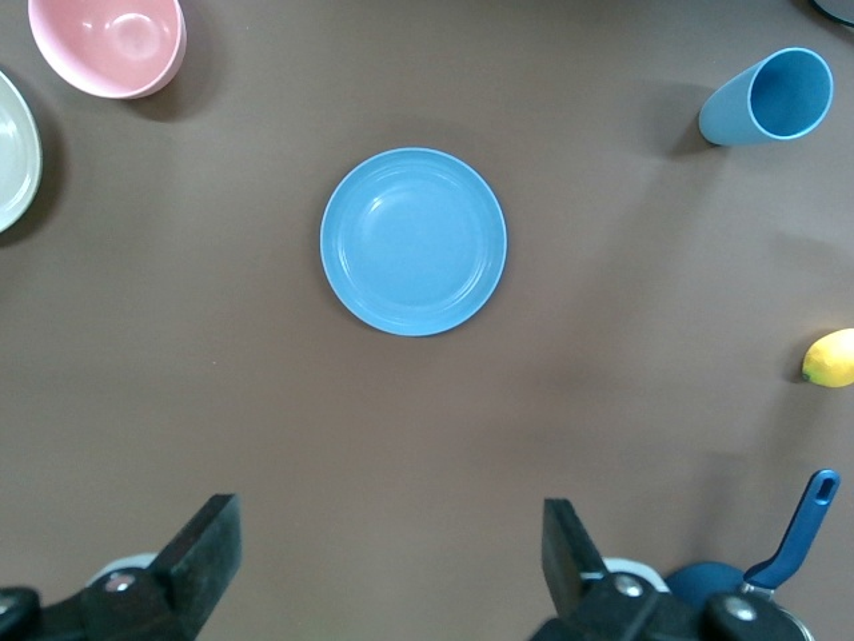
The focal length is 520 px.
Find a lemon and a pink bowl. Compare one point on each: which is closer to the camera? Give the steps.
Lemon: at (829, 361), depth ≈ 57.6 cm
Pink bowl: at (114, 47), depth ≈ 52.0 cm
Compare the depths: 52.0 < 57.6
Closer: pink bowl
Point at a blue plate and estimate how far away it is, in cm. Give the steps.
Pixel: (414, 233)
Opposite edges: (413, 148), (413, 335)
Size in the image = 335 - 148 = 187 px
Physical size ≈ 20.1 cm
Distance from the camera = focal length × physical size / size in the image = 520 × 20.1 / 187 = 55.9 cm
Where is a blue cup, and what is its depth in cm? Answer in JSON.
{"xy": [778, 99], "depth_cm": 51.5}
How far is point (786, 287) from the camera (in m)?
0.600
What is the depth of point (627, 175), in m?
0.572
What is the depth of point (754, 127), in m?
0.479
